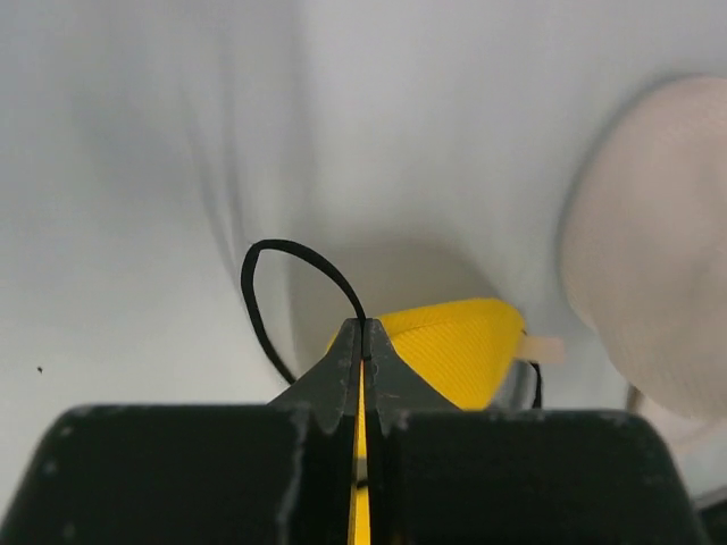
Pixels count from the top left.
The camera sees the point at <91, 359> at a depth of 7.7in.
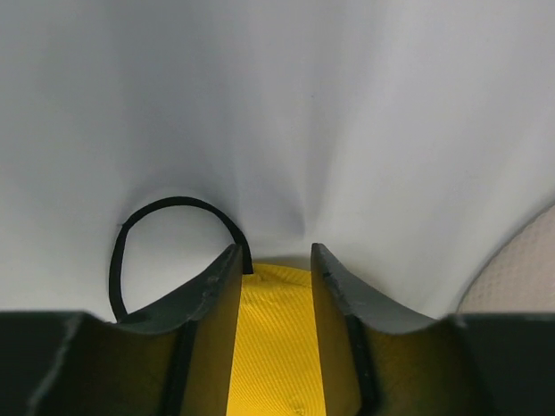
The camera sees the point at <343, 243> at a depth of 6.6in.
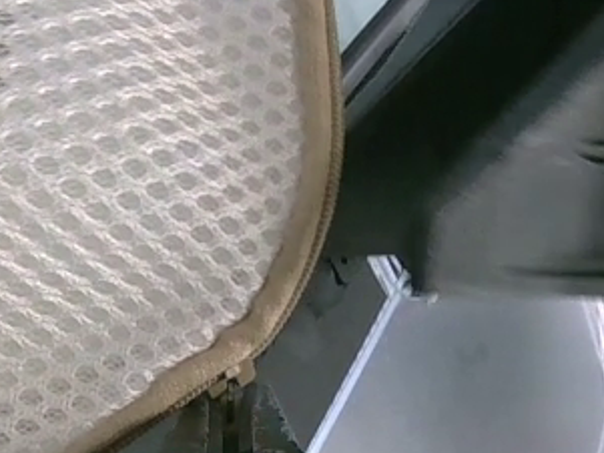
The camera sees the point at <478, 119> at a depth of 6.7in.
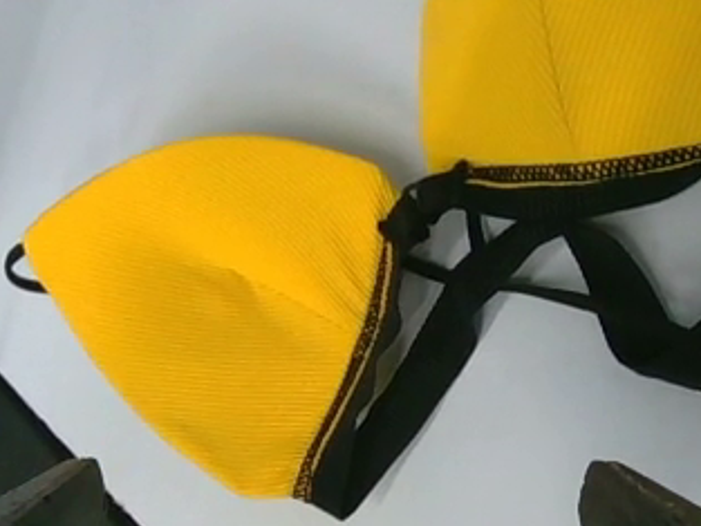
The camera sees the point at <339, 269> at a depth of 11.7in.
